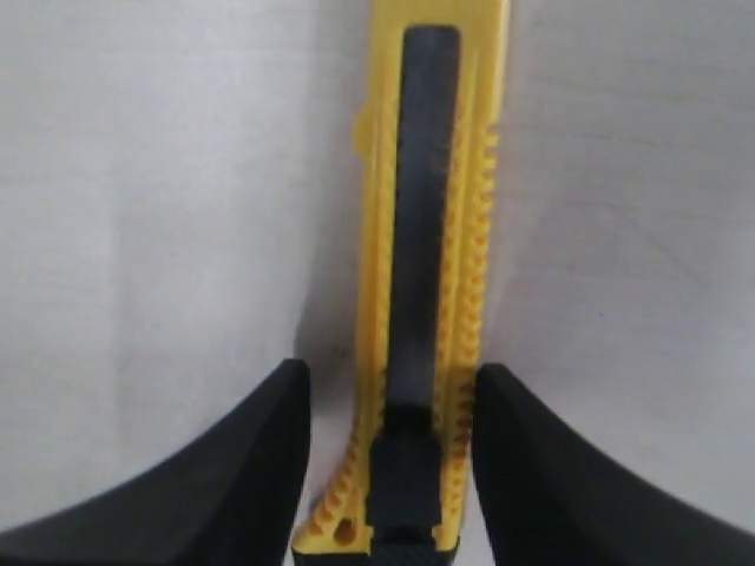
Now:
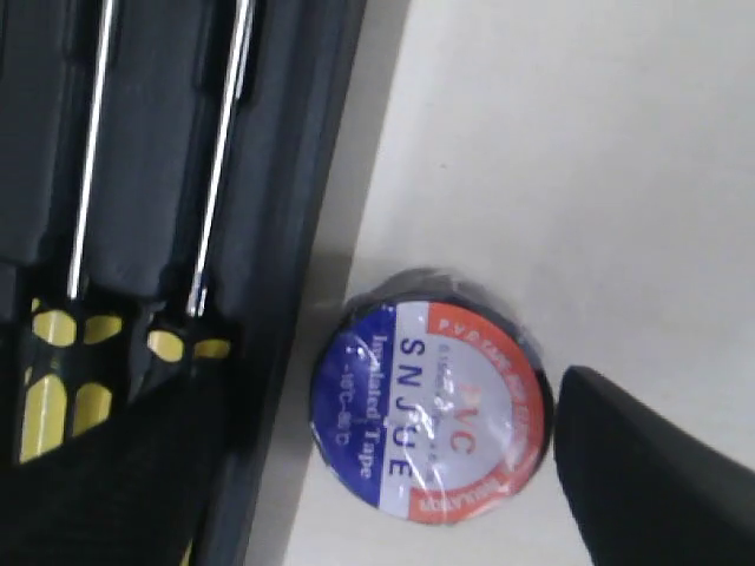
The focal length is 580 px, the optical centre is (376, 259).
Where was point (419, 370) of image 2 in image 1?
out of view
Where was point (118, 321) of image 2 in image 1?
out of view
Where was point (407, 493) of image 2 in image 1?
out of view
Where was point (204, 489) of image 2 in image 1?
on the gripper
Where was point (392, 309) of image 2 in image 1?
out of view
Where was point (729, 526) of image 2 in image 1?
on the gripper
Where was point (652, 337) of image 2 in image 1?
out of view
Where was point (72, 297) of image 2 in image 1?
out of view
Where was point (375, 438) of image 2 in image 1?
out of view
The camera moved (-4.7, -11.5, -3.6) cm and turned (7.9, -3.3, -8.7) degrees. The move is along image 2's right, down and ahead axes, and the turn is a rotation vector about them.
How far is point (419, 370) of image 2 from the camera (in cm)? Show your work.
In image 1: out of view, so can't triangulate
Depth by eye ≈ 11.6 cm
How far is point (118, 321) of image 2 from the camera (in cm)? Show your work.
In image 1: out of view, so can't triangulate
Depth by eye ≈ 12.3 cm
